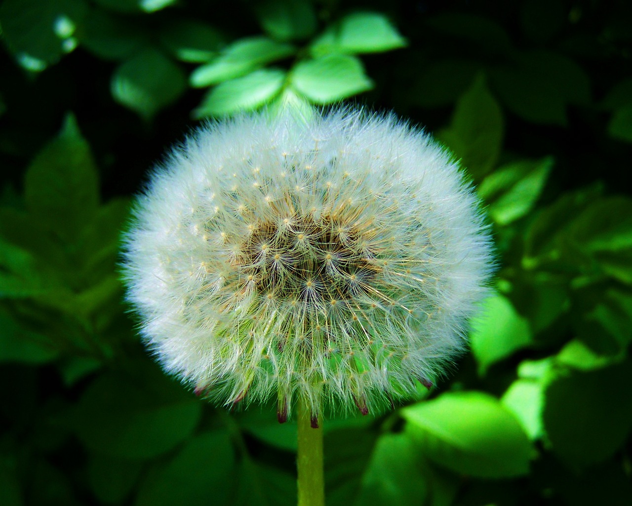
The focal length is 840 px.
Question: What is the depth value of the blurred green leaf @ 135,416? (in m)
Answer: 0.269 meters.

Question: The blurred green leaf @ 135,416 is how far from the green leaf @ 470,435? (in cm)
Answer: 10.6 centimeters.

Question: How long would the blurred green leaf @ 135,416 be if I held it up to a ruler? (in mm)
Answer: 41 millimeters.

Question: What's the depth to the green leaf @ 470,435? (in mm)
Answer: 258 millimeters.

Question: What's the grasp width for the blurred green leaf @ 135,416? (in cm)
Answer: 2.5 centimeters.

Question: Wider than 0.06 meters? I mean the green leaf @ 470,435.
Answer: No.

